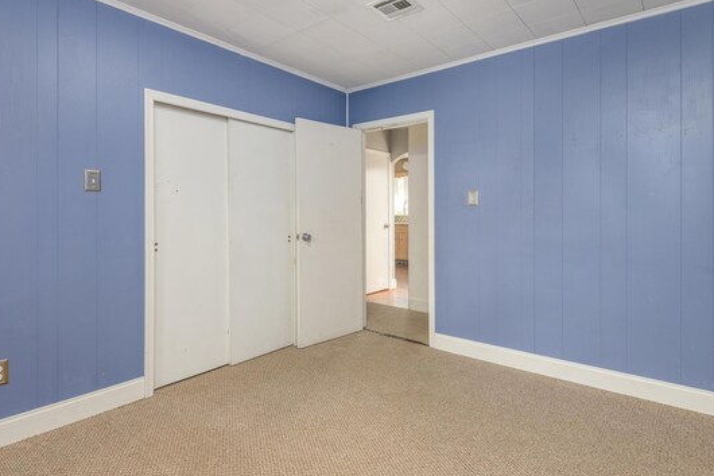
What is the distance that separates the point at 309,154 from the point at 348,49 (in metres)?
0.96

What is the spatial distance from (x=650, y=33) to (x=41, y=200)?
3.83 meters

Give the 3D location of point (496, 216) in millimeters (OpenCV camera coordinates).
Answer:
(1139, -180, 3277)

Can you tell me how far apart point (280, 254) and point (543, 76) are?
256 centimetres

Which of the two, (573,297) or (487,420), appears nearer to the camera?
(487,420)

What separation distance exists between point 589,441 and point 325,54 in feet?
10.4

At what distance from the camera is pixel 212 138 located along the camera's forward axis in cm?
304

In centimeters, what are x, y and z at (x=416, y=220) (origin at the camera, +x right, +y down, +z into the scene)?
(76, -23, 509)

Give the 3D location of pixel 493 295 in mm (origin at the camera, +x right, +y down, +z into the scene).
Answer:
(1120, 470, 3310)

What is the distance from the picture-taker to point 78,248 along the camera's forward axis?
2337 mm

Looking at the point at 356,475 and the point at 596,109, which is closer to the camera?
the point at 356,475

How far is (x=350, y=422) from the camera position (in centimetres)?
235

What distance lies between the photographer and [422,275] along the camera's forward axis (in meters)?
5.08

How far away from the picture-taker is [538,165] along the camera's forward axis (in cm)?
306

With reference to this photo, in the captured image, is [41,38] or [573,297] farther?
[573,297]

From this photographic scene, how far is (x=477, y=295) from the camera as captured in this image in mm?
3403

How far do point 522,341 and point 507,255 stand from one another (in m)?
0.68

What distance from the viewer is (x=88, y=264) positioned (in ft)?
7.80

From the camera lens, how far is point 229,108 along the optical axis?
10.1 ft

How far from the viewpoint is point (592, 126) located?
9.20 feet

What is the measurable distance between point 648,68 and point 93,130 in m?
3.51

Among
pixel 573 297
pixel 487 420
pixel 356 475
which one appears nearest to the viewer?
pixel 356 475

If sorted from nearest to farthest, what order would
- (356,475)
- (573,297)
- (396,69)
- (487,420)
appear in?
(356,475) < (487,420) < (573,297) < (396,69)
